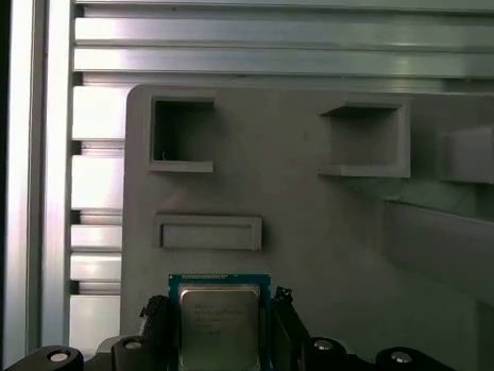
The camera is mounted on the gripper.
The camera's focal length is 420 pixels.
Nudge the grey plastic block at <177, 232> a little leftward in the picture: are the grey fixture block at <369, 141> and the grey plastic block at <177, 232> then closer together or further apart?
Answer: further apart
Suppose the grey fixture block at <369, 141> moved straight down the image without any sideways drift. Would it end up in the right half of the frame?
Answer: yes
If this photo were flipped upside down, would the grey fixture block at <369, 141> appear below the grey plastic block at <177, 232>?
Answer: yes
